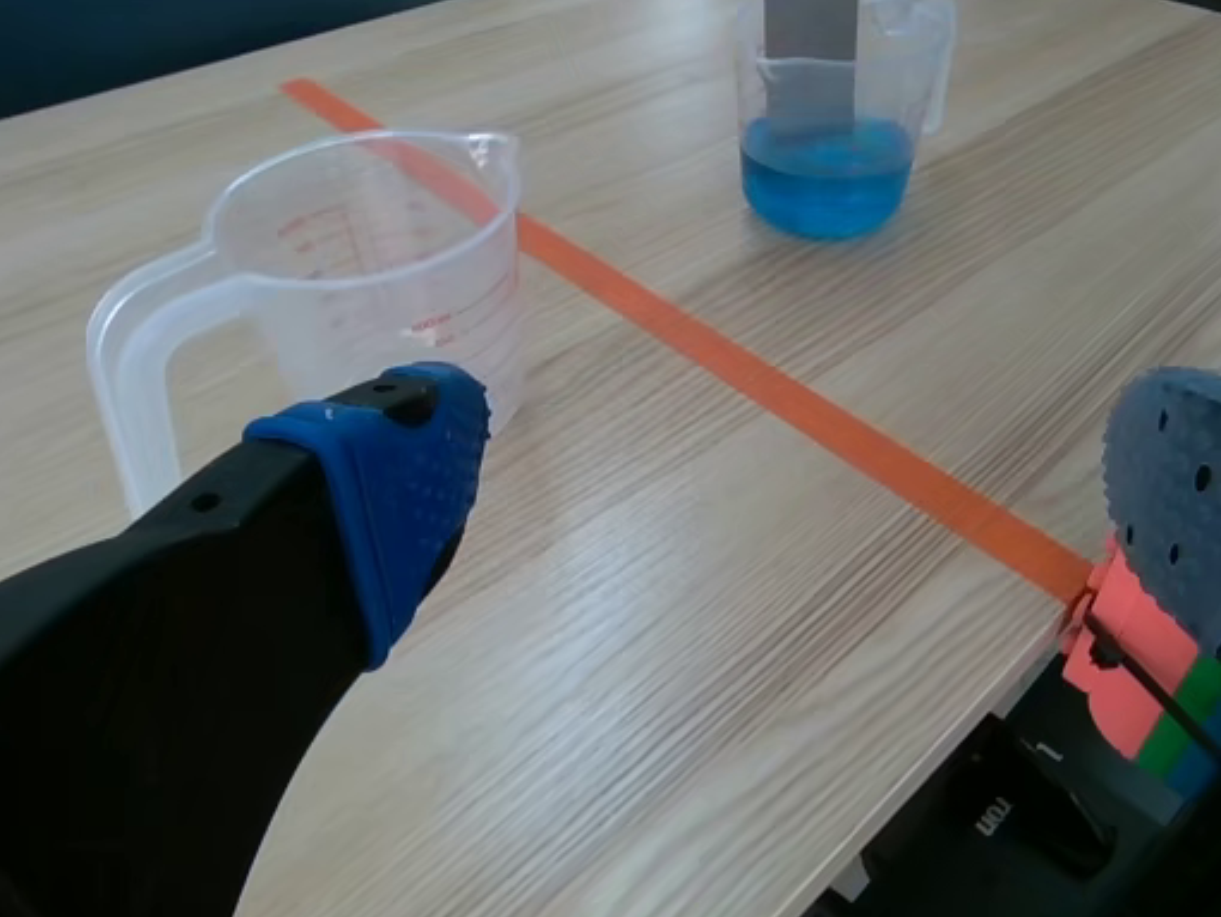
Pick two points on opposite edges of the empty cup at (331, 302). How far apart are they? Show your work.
Actual span: about 11.9 cm
Edges: (88, 360), (517, 259)
Span in the image = sqrt((517 - 88)^2 + (360 - 259)^2) = 441 px
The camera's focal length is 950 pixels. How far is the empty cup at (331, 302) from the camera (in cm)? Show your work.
Distance = focal length * actual span / span in the image = 950 * 11.9 / 441 = 25.6 cm
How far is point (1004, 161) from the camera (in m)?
0.496
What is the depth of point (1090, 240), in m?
0.436
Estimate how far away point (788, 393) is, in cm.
35.0
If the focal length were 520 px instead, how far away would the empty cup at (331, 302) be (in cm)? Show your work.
Distance = focal length * actual span / span in the image = 520 * 11.9 / 441 = 14.0 cm
